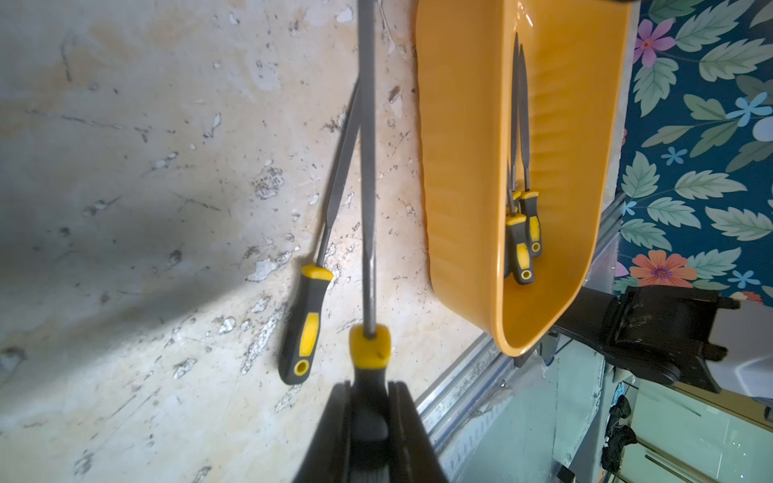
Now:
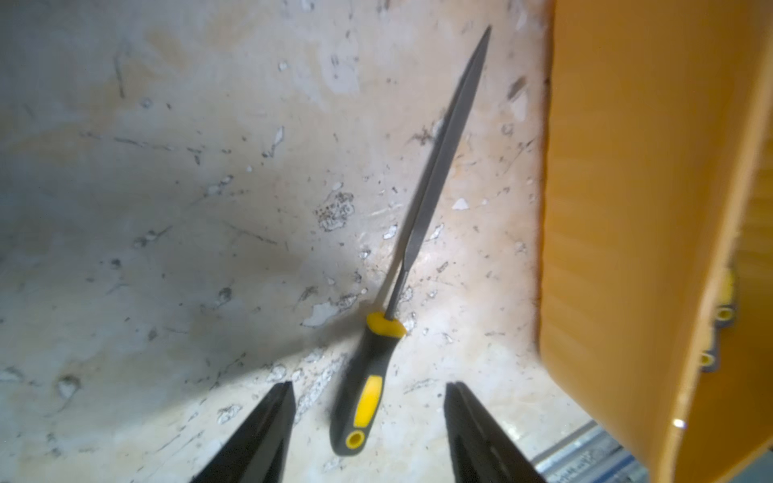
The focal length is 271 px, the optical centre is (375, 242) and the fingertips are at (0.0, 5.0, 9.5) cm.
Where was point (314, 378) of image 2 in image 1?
[261, 326]
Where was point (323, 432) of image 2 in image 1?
[273, 375]
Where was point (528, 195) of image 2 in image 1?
[411, 171]
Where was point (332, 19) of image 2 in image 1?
[255, 33]
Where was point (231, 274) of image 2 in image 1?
[180, 238]
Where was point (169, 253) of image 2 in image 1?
[119, 221]
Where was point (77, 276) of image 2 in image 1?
[22, 246]
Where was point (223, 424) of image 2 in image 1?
[179, 378]
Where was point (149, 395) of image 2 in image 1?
[102, 359]
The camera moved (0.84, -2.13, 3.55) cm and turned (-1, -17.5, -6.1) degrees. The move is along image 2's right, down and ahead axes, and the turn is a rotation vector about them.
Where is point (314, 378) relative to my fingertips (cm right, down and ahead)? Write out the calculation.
Match in image 1: (261, 326)
Lens distortion: small
With the camera's turn undone = (261, 326) rotated by (1, 17.5, 6.1) degrees = (343, 307)
Shift in y = 307 − 378 = -71 px
Pixels from centre = 307 − 242 = 65 px
Depth = (focal length × move down − pixels from centre × move ahead) / shift = (271 × (-2.13) − 65 × 3.55) / (-71) = (-577.23 − 230.75) / (-71) = -807.98 / (-71) = 11.4 cm
Right of the camera ≈ -2.6 cm
Down from the camera ≈ 5.4 cm
From the fingertips = (right, down, depth) − fingertips = (-2.6, 5.4, 11.4) − (0.0, 5.0, 9.5) = (-2.6, 0.4, 1.9) cm
Between the fingers? no
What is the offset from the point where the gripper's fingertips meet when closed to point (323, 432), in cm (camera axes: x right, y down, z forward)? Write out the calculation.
Match in image 1: (273, 375)
Lens distortion: small
With the camera's turn undone = (273, 375) rotated by (1, 17.5, 6.1) degrees = (348, 354)
Shift in y = 354 − 432 = -78 px
Pixels from centre = 354 − 242 = 112 px
Depth = (focal length × move down − pixels from centre × move ahead) / shift = (271 × (-2.13) − 112 × 3.55) / (-78) = (-577.23 − 397.6) / (-78) = -974.83 / (-78) = 12.5 cm
Right of the camera ≈ -2.4 cm
Down from the camera ≈ 8.3 cm
From the fingertips = (right, down, depth) − fingertips = (-2.4, 8.3, 12.5) − (0.0, 5.0, 9.5) = (-2.4, 3.3, 3.0) cm
Between the fingers? no
